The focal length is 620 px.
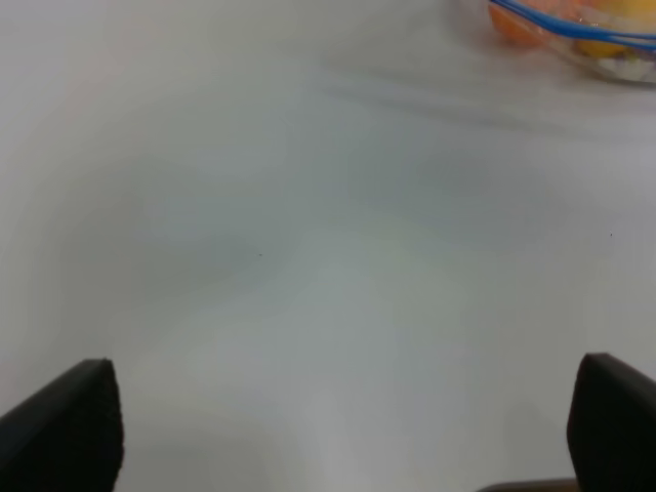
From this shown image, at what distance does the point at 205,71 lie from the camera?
1.749ft

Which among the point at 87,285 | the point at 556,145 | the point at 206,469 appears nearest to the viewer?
the point at 206,469

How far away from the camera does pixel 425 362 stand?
1.261 feet

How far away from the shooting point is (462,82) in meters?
0.540

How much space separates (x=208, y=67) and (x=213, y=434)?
1.056 feet

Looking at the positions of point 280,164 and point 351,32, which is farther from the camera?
point 351,32

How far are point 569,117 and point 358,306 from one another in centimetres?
26.0

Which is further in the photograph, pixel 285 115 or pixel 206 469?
pixel 285 115

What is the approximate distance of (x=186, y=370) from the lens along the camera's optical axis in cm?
37.4

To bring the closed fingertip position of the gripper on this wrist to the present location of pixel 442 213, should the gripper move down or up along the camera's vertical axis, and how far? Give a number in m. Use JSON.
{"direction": "up", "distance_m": 0.057}

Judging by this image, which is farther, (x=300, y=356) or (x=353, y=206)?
(x=353, y=206)

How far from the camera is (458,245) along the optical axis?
438mm

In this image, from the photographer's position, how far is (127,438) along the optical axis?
34.9 cm

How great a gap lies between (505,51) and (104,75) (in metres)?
0.352

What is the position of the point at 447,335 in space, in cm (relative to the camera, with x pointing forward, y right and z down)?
(39.6, 7.2, 5.5)

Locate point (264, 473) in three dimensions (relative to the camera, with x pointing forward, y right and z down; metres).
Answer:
(0.341, -0.037, 0.121)

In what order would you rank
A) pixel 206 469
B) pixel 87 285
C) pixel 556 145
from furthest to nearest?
pixel 556 145
pixel 87 285
pixel 206 469

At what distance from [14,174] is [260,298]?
0.691 ft

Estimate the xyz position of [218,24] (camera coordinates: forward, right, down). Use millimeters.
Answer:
(572, -105, -206)

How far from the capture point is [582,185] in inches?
18.78

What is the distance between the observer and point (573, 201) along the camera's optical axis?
1.531 ft

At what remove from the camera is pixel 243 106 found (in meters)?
0.511

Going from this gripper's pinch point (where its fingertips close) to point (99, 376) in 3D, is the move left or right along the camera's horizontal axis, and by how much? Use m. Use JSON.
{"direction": "left", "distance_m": 0.045}

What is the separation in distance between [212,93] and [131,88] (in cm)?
6.6

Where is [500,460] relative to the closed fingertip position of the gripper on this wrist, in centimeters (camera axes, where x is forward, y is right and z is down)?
(22.7, 9.0, 8.8)

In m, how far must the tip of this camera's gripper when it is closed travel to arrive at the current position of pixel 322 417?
0.247

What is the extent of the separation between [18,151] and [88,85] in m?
0.083
